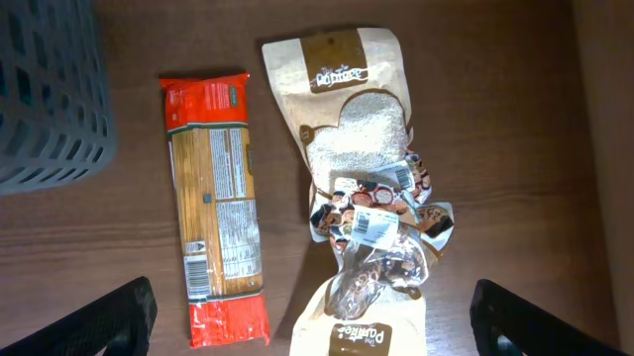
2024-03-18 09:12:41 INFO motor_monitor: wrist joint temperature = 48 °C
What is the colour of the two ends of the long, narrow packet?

Red

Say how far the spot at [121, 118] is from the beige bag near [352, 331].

357 millimeters

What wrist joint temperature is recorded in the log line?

The recorded wrist joint temperature is 48 °C.

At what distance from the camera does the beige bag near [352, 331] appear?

364 millimeters

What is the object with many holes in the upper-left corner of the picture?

A plastic basket

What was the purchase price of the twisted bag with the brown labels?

The photo cannot tell.

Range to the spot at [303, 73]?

370 millimeters

